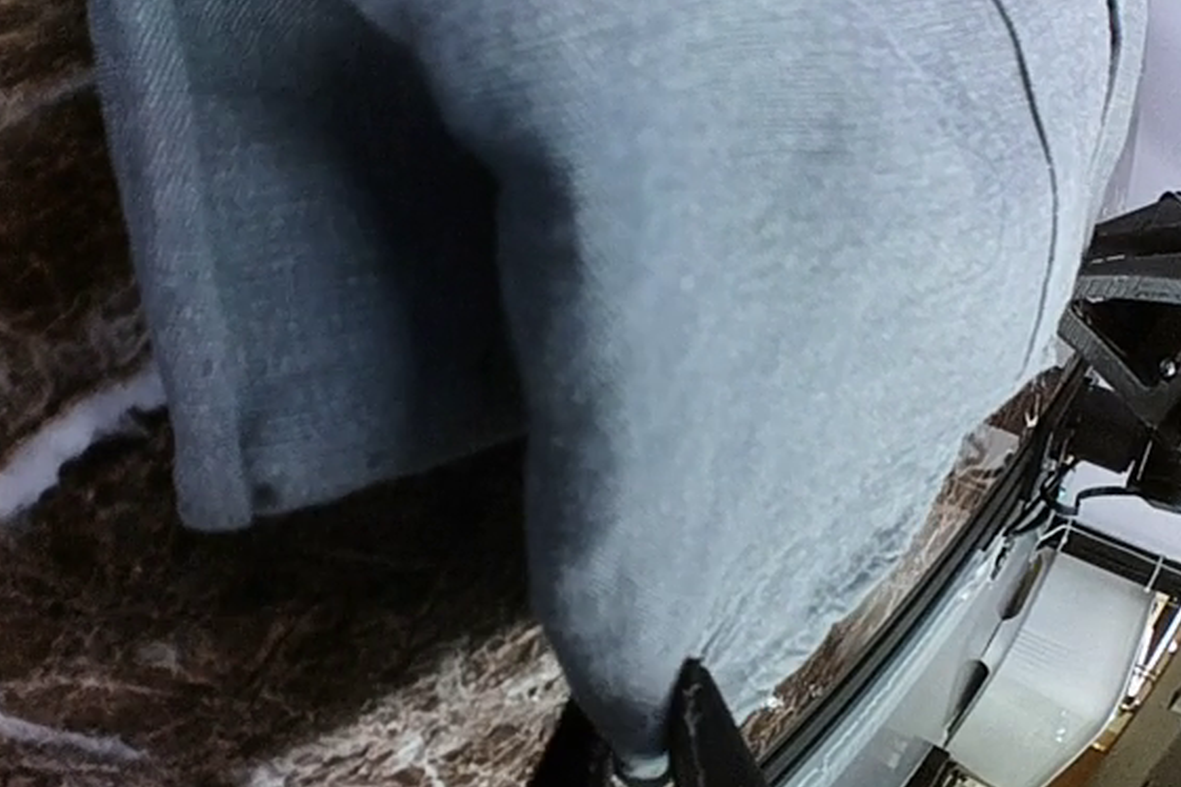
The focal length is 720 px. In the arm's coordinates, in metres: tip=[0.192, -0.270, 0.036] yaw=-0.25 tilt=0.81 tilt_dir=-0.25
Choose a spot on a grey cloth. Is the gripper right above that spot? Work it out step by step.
Grey cloth: at (704, 123)
Spot straight below the gripper: (532, 611)
Offset right in the picture ≈ -0.001 m
Offset up in the picture ≈ 0.078 m
Picture right, in the arm's axes = (cos(yaw), sin(yaw)) = (cos(-0.25), sin(-0.25)) = (0.969, -0.247)
Picture up, in the arm's axes = (-sin(yaw), cos(yaw)) = (0.247, 0.969)
Move = offset right × picture right + offset up × picture up = -0.001 × (0.969, -0.247) + 0.078 × (0.247, 0.969) = (0.018, 0.076) m
New position = tip + move = (0.192, -0.270) + (0.018, 0.076) = (0.210, -0.194) m
Length of the move = √(0.018² + 0.076²) = 0.078 m
Lined up (within 0.02 m)? 0.078 ≥ 0.02, so no
